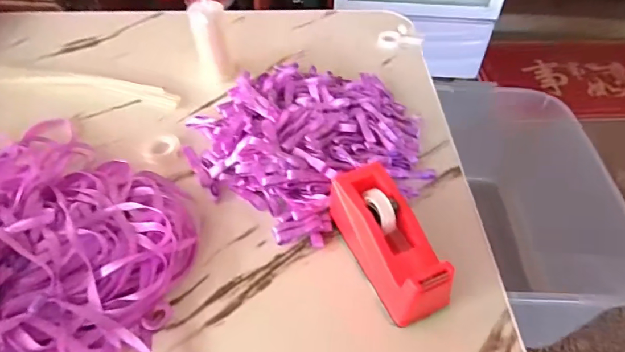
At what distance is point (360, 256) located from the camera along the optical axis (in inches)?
17.46

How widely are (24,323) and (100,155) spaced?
24.3cm

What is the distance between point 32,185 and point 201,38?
28.7cm

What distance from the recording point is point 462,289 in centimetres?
43.0

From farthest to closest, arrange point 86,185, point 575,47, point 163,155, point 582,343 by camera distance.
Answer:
point 575,47 > point 582,343 > point 163,155 > point 86,185

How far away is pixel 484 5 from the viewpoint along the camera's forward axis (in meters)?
1.59

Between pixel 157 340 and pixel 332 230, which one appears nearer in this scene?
pixel 157 340

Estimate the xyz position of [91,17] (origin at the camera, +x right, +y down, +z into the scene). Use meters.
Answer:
(-0.394, -0.283, 0.763)

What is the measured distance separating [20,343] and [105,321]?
0.06 metres

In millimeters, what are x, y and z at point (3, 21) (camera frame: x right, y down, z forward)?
(-531, -265, 735)

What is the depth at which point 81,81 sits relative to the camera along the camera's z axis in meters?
0.59

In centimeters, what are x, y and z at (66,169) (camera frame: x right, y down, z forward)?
(-29.5, -0.8, 51.3)

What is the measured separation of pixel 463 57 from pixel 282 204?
1436mm

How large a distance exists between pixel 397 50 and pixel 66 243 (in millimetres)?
564

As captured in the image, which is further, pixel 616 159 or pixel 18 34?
pixel 616 159

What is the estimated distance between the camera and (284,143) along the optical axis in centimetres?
51.6

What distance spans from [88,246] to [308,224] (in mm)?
221

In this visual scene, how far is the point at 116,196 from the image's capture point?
476 millimetres

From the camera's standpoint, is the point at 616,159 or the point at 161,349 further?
the point at 616,159

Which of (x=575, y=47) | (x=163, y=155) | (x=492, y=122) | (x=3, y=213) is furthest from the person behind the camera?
(x=575, y=47)

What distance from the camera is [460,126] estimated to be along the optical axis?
1.07 m

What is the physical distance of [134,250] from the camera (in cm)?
41.5

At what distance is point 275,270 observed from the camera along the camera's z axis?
1.468 ft
